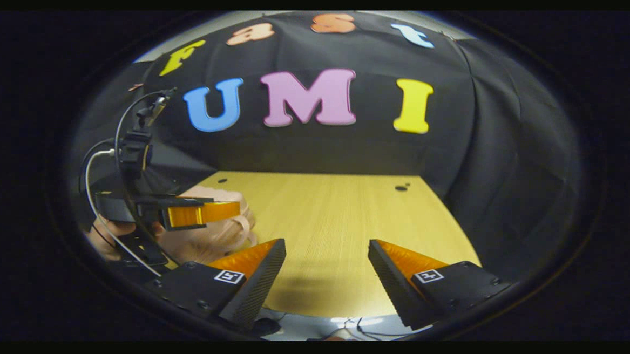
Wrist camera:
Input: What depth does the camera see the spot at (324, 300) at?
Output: 21.4cm
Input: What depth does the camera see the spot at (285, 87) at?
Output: 52.4cm
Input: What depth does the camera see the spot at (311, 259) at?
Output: 31.6cm
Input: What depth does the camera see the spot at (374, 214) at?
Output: 45.1cm
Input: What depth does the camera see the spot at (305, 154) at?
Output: 70.9cm
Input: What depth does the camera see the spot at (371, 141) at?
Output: 63.2cm
